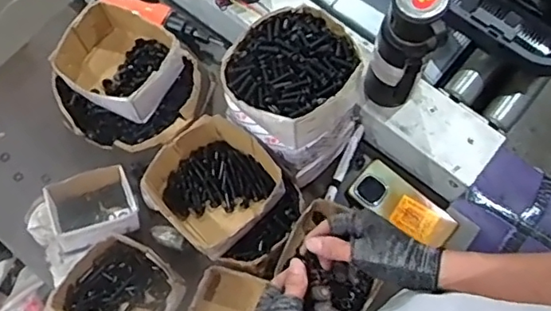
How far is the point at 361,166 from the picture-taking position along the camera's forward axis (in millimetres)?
882

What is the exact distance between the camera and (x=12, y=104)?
36.97 inches

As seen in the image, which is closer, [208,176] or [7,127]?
[208,176]

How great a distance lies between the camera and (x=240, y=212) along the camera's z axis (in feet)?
2.511

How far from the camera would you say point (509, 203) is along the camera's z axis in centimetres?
121.9

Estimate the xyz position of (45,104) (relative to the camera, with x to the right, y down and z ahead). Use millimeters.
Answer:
(-389, -87, 939)

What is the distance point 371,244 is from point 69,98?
53.0cm

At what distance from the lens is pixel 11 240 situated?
86.0 cm

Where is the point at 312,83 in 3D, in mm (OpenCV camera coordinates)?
(44, -85, 656)

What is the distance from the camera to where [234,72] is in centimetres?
66.3

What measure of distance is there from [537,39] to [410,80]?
11.06 inches

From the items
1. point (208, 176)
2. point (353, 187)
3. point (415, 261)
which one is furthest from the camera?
point (353, 187)

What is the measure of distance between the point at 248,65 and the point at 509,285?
0.374 metres

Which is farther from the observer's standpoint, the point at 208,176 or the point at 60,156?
the point at 60,156

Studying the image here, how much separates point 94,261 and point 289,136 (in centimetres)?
35.2

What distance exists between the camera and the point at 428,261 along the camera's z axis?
570mm

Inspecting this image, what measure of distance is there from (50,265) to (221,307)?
261 millimetres

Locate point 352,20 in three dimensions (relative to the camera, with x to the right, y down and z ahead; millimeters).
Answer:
(126, -222, 912)

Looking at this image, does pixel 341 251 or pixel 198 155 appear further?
pixel 198 155

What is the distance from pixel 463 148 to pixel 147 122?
47.8 cm

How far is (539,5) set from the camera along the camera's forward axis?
0.888 metres

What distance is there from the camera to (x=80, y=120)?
0.849 m

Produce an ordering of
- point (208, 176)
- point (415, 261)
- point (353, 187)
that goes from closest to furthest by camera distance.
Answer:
point (415, 261) → point (208, 176) → point (353, 187)
